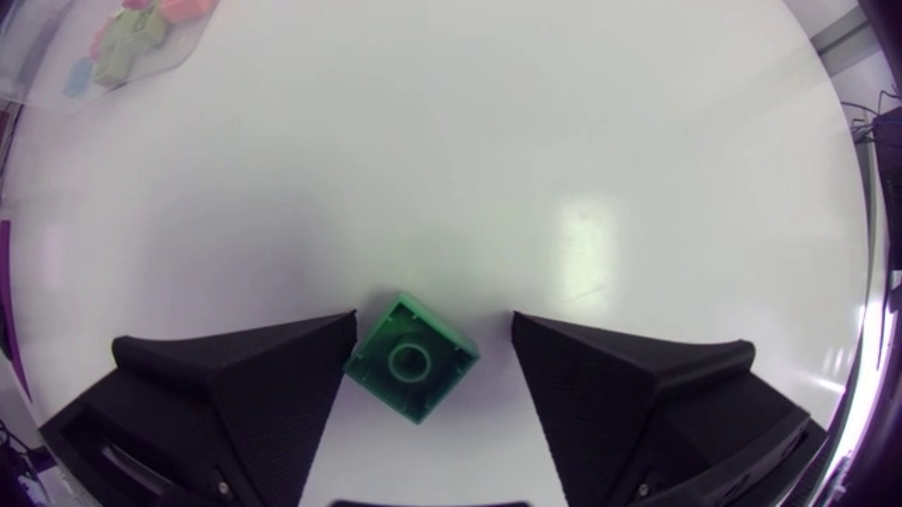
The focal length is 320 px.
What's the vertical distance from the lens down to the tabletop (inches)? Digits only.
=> 4.7
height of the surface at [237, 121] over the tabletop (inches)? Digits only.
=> 0.0
